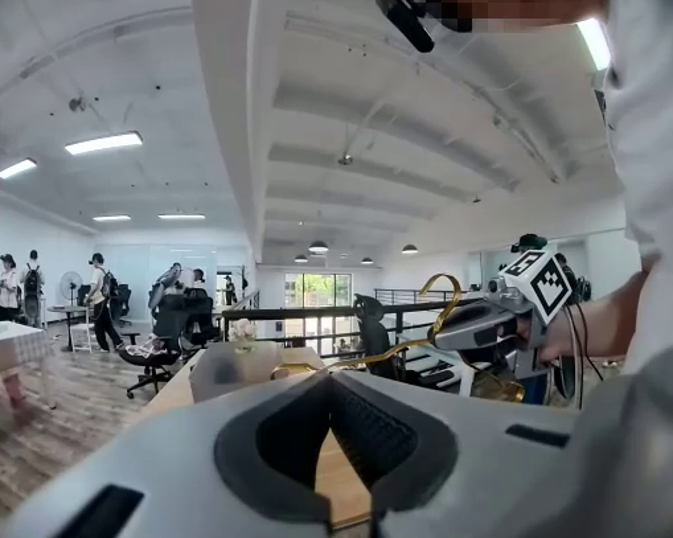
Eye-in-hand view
Operator: Going by depth from the camera, is pixel (143,323) the nearer one relative to pixel (237,116)?
Robot: No.
Operator: Quick one: depth of pixel (392,280)? Answer in feet. Round it. Tell me briefly.
Robot: Approximately 21 ft.
Operator: How far does pixel (237,116) sit from pixel (382,261)? Answer in feet. Round it. Tell me briefly.
Robot: ~20 ft
Operator: Pixel (344,255) to pixel (392,280), how far? Answer in feet. Round it. Tell me briefly.
Robot: Roughly 6 ft.
Operator: depth from camera for pixel (382,261)
Answer in feet. Round it. Tell me briefly.
Robot: 22 ft from the camera.
Operator: Pixel (344,255) is how far from the camera? Answer in feet. Round it. Tell me briefly.
Robot: Around 20 ft.
Operator: Determine whether pixel (298,231) or pixel (167,364) is closer to the camera. Tell me briefly.
Robot: Looks like pixel (167,364).
